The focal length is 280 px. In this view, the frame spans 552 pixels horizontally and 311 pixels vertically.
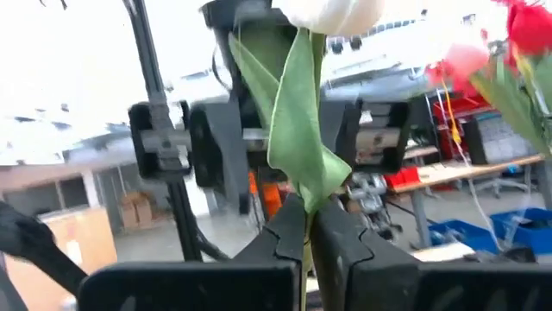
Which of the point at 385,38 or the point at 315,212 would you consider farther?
the point at 385,38

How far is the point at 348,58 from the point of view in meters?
4.831

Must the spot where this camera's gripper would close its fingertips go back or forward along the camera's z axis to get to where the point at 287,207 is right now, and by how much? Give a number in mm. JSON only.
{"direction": "back", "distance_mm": 20}

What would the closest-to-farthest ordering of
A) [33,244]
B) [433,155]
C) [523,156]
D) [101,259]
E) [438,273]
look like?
1. [438,273]
2. [33,244]
3. [523,156]
4. [101,259]
5. [433,155]

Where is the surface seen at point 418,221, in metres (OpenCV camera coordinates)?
(1.329, 0.599, 2.603)

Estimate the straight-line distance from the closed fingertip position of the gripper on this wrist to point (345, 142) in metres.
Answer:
0.076

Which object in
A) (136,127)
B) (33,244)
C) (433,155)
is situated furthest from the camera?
(433,155)

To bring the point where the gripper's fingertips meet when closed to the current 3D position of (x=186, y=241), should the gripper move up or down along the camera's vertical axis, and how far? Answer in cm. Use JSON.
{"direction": "down", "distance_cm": 18.7}

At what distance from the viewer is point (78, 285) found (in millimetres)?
619

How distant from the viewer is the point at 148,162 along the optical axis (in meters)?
0.187

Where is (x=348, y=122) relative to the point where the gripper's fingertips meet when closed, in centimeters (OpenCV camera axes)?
(3.3, -4.0, 6.2)

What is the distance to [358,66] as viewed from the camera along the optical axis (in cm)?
483.4

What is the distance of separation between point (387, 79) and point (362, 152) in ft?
16.928

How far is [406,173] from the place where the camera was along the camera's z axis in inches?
89.45

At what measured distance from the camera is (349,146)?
0.176 m

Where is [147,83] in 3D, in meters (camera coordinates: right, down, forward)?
(-0.316, -0.182, 0.681)

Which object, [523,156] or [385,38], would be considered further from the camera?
[385,38]

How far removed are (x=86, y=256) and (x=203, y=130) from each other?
3328 millimetres

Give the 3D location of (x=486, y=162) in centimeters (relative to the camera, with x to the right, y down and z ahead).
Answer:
(176.4, 4.4, 232.4)

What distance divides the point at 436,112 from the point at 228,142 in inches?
211.01

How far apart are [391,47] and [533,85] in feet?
16.871

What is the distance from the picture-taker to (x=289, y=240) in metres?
0.067

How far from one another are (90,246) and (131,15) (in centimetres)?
295.4

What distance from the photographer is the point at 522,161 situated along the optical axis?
2261 mm

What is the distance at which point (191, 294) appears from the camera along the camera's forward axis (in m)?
0.036

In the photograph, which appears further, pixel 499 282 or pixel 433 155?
pixel 433 155

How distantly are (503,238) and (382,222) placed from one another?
1212mm
